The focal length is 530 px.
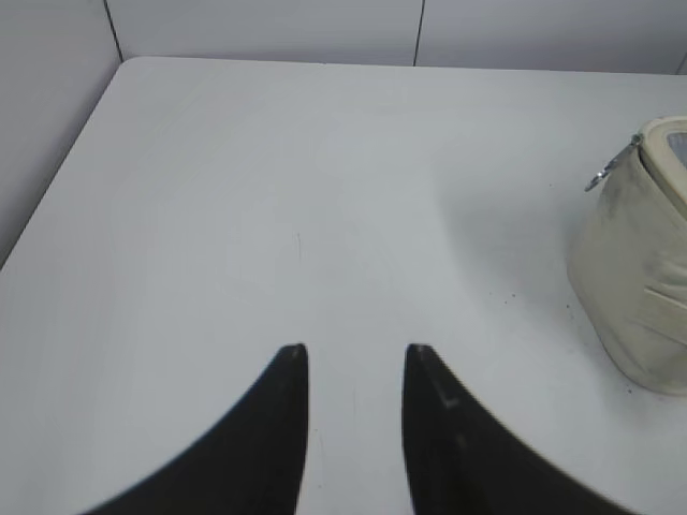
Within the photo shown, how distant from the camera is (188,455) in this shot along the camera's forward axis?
7.6cm

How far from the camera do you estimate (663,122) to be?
366mm

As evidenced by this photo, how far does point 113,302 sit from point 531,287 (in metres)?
0.35

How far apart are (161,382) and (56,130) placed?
1.084ft

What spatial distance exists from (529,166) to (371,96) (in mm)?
202

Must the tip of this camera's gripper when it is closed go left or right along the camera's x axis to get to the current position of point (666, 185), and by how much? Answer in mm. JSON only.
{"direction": "right", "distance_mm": 203}

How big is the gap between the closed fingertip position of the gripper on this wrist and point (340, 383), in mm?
276

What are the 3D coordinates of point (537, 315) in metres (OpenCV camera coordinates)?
(0.158, 0.062, 0.434)

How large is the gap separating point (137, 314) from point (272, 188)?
176mm

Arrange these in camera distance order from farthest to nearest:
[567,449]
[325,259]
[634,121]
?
[634,121]
[325,259]
[567,449]

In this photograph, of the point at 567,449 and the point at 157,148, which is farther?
the point at 157,148

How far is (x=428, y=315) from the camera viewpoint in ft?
1.41

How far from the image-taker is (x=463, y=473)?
0.07 m

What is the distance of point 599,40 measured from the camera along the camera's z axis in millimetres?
736

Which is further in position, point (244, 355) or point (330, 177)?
point (330, 177)

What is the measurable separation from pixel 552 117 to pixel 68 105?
54.3 centimetres

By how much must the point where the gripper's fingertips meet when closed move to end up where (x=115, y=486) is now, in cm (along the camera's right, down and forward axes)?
(-14.6, 12.4, 21.5)

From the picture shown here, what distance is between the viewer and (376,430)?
1.196ft

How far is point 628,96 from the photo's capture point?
2.116 feet

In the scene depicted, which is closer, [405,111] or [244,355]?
[244,355]

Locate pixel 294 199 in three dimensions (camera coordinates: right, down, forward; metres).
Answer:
(-0.048, -0.040, 0.512)

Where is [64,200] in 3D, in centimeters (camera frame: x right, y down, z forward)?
(-26.3, -3.8, 50.3)

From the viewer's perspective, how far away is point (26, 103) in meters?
0.51

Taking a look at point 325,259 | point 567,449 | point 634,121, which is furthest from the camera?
point 634,121

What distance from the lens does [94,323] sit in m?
0.41

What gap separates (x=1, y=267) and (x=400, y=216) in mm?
362

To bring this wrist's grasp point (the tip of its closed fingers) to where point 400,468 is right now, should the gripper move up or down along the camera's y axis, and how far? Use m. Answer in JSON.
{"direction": "down", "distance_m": 0.118}
